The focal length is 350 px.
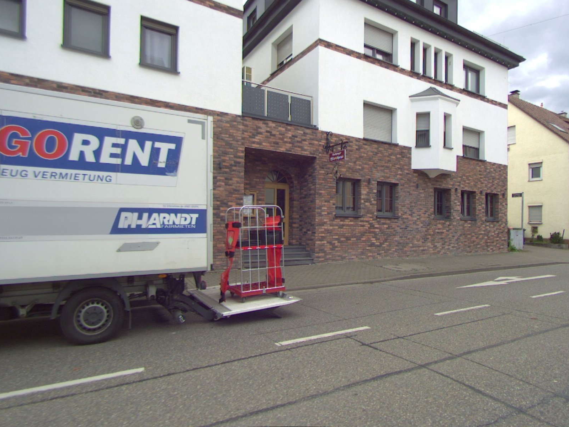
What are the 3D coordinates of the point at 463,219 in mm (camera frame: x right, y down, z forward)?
(8078, 270, 15620)

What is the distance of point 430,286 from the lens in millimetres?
8203

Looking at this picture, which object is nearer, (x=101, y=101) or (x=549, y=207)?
(x=101, y=101)

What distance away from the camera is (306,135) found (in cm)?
1136

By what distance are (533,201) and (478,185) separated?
9.69 meters

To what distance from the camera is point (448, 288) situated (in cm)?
797

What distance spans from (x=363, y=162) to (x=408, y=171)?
241 cm

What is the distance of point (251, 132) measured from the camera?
33.9ft

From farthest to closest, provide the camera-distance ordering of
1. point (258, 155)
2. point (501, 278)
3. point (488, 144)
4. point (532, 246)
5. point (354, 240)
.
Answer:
point (532, 246), point (488, 144), point (354, 240), point (258, 155), point (501, 278)

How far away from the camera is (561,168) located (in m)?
21.5

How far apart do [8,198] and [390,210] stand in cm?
1205

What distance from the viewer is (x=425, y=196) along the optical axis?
1437 cm

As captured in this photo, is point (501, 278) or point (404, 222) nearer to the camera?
point (501, 278)

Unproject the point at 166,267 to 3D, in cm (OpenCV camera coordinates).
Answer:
(-159, 69, 475)

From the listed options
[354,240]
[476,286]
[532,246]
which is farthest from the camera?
[532,246]

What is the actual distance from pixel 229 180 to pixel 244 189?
1.26 m

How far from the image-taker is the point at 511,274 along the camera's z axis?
10.2 metres

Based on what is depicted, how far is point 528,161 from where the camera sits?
2314 cm

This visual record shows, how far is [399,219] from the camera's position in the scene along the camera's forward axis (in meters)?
13.6

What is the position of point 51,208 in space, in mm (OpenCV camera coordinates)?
(-2707, -56, 4125)

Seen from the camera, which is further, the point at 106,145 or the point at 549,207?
the point at 549,207

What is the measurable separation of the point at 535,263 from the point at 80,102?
15458 mm

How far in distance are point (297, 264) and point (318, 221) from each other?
1.73 metres
